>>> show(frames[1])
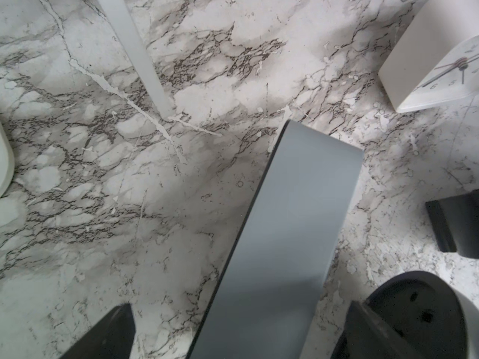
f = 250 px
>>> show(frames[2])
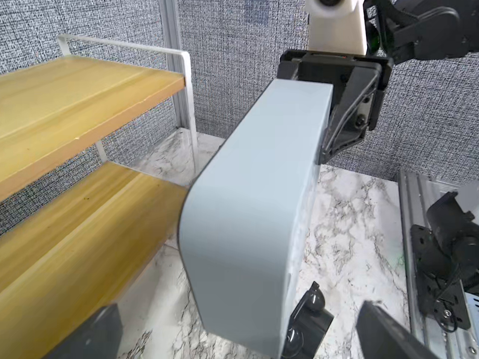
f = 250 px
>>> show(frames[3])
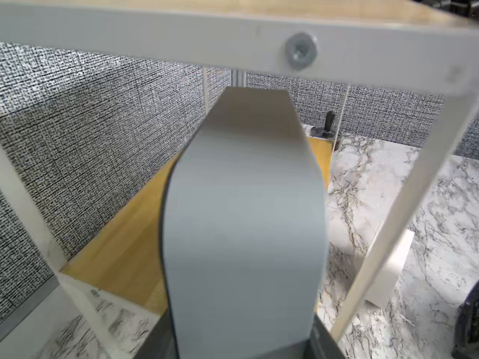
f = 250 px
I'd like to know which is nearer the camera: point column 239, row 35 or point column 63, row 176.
Point column 239, row 35.
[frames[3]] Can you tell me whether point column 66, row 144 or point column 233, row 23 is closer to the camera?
Point column 233, row 23.
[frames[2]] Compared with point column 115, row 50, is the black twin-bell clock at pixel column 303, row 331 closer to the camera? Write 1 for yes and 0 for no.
1
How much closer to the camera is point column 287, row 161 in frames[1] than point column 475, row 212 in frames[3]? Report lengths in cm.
38.7 cm.
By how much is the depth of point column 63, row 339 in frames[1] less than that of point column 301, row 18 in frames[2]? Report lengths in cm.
43.6 cm.
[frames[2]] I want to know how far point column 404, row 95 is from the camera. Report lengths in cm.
Approx. 62.5 cm.
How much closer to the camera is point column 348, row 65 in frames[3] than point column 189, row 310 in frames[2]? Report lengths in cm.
36.0 cm.
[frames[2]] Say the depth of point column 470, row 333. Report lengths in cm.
Approx. 41.3 cm.
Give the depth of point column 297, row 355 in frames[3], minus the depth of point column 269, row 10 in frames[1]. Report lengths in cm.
-18.5 cm.
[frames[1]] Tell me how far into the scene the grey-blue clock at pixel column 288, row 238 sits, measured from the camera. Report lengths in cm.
Approx. 11.2 cm.
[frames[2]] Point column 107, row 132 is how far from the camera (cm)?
Approx. 20.9 cm.
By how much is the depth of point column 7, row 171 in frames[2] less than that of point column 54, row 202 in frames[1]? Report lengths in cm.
5.3 cm.
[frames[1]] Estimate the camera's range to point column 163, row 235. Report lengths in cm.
Approx. 20.6 cm.
